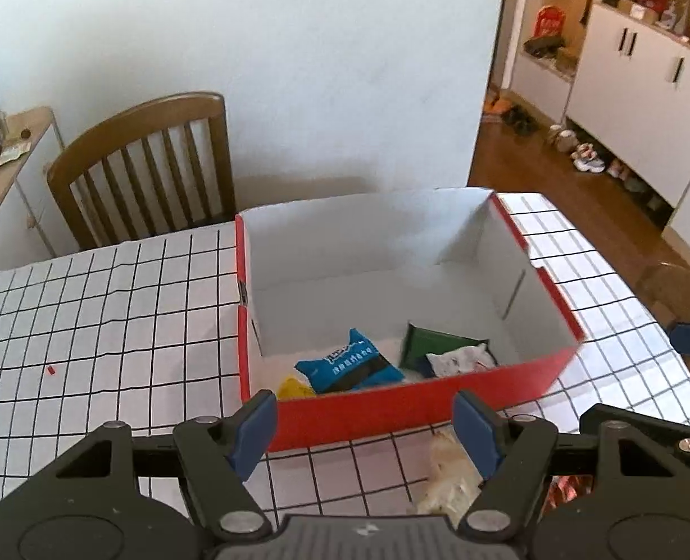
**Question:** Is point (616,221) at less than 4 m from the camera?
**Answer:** Yes.

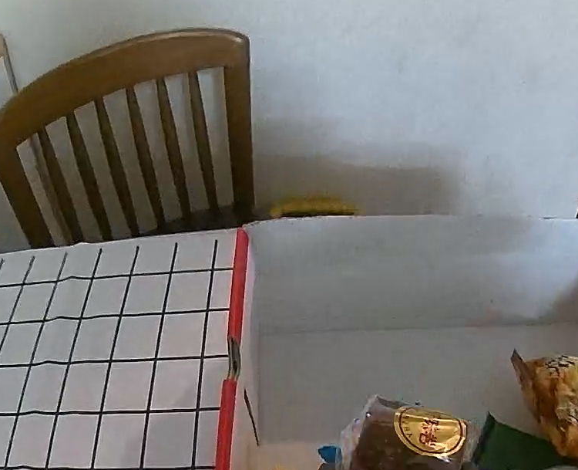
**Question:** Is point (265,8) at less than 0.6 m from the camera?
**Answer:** No.

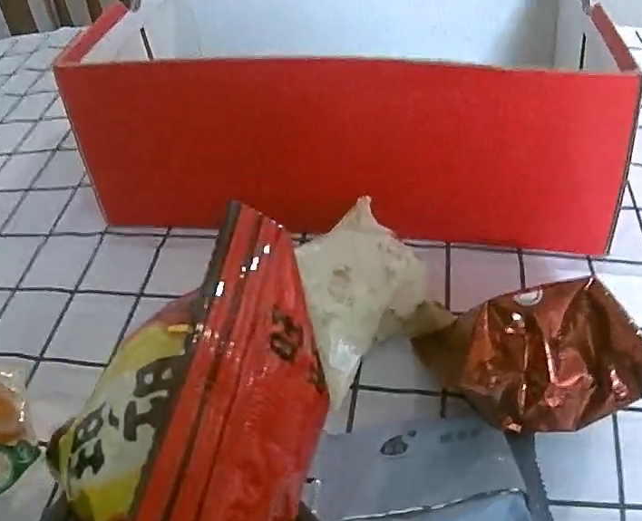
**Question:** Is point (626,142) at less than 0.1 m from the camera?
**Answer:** No.

